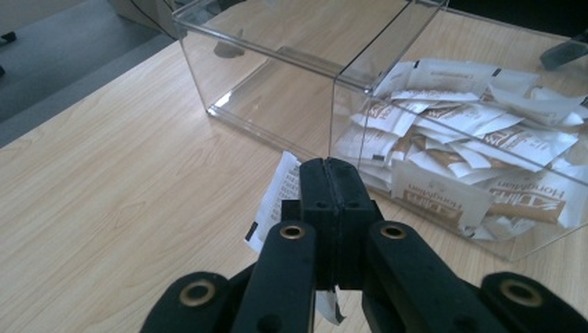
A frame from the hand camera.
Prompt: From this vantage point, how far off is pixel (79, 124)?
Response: 13in

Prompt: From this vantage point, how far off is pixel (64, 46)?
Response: 62in

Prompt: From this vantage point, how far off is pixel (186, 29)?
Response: 10in

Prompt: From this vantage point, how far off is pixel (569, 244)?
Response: 9in

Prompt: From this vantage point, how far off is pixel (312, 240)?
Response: 3in

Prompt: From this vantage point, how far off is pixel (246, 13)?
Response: 12in

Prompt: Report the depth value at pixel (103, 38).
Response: 63in

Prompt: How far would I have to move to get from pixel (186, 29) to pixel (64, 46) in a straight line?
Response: 71in

